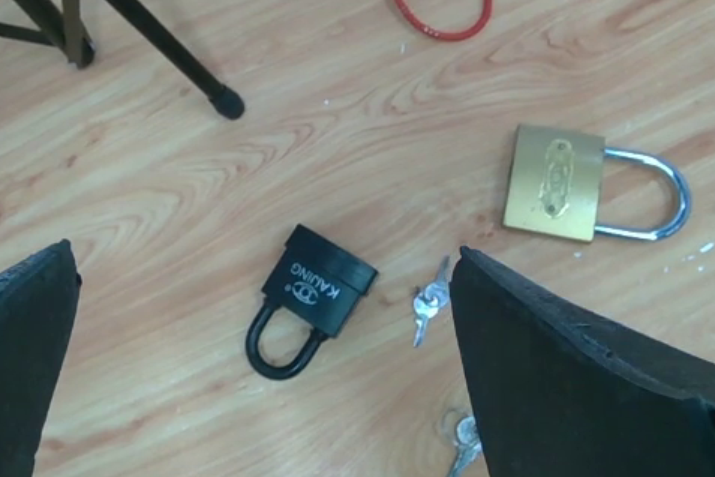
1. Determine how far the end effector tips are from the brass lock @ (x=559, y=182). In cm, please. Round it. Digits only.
29
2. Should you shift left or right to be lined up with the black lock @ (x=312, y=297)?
right
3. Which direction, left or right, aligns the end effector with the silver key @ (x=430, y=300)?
right
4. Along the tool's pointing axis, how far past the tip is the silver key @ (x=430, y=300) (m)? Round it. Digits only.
0.11
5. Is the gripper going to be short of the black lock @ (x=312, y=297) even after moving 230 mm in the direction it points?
no
